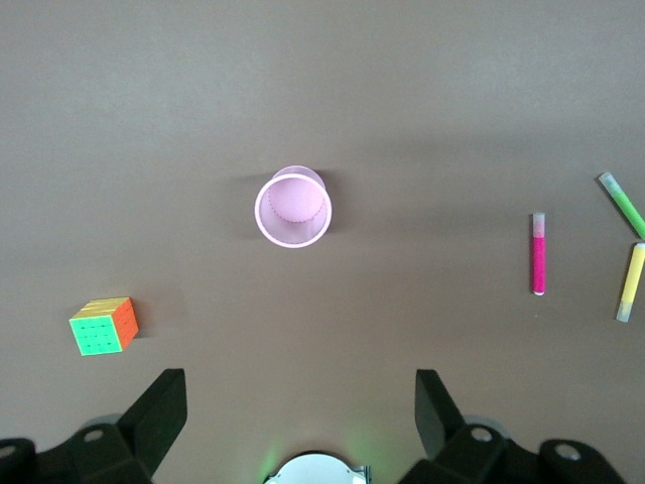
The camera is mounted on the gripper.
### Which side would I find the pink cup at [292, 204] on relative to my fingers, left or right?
Left.

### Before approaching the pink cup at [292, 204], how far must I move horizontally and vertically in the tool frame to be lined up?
Left by 0.036m, up by 0.087m.

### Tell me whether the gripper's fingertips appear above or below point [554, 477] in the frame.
Above.

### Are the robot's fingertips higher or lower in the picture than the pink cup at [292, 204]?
Lower.

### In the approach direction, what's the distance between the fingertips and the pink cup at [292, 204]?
0.389m.

